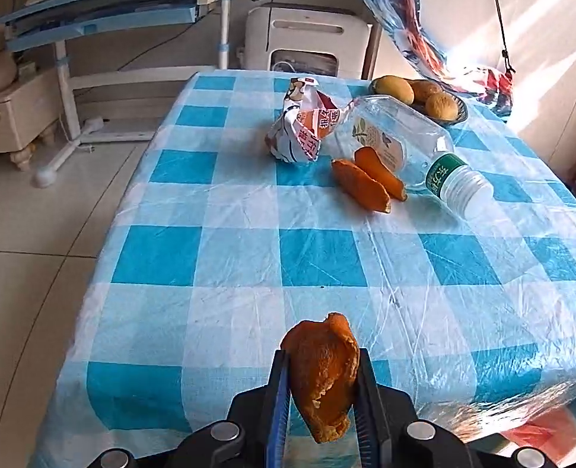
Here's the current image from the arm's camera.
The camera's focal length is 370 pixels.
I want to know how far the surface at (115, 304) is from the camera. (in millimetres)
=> The camera is 199 mm from the surface at (115, 304).
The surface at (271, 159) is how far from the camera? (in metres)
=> Close to 0.34 m.
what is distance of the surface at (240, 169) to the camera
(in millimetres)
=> Around 320 mm.
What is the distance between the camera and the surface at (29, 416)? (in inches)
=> 19 in, roughly.
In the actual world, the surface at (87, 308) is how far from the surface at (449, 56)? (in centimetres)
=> My estimate is 111 cm.
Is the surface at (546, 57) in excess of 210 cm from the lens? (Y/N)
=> N
